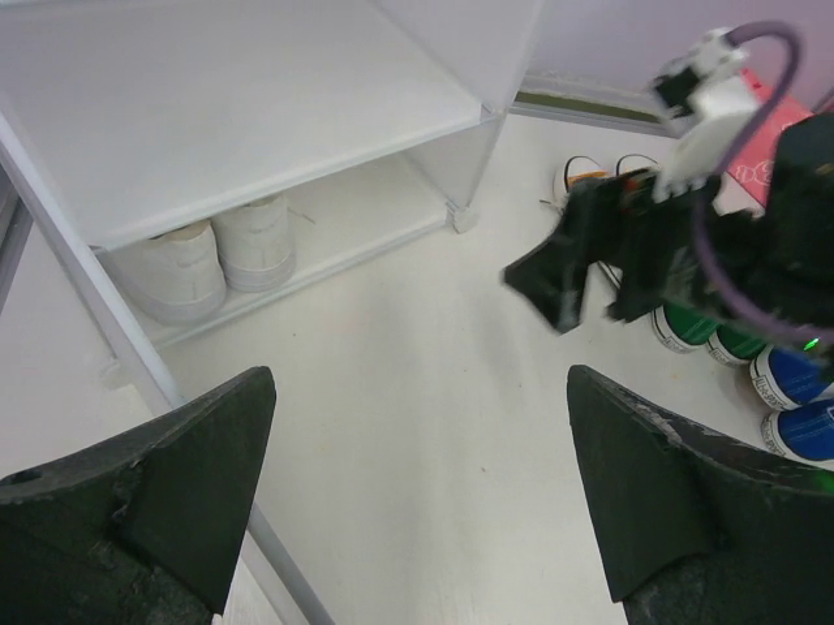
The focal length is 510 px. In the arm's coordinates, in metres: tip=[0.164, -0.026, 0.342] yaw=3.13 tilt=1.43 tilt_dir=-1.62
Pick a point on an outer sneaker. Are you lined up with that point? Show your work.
Outer sneaker: pixel (256, 246)
Spot straight below the gripper: (322, 534)
Offset right in the picture ≈ -0.088 m
Offset up in the picture ≈ 0.232 m
Picture right, in the arm's axes = (cos(yaw), sin(yaw)) = (cos(3.13), sin(3.13)) = (-1.000, 0.012)
Picture up, in the arm's axes = (-sin(yaw), cos(yaw)) = (-0.012, -1.000)
Move = offset right × picture right + offset up × picture up = -0.088 × (-1.000, 0.012) + 0.232 × (-0.012, -1.000) = (0.085, -0.233) m
Goal = tip + move = (0.164, -0.026) + (0.085, -0.233) = (0.249, -0.259) m
Length of the move = √(0.085² + (-0.233)²) = 0.248 m
Lined up (within 0.02 m)? 0.248 ≥ 0.02, so no
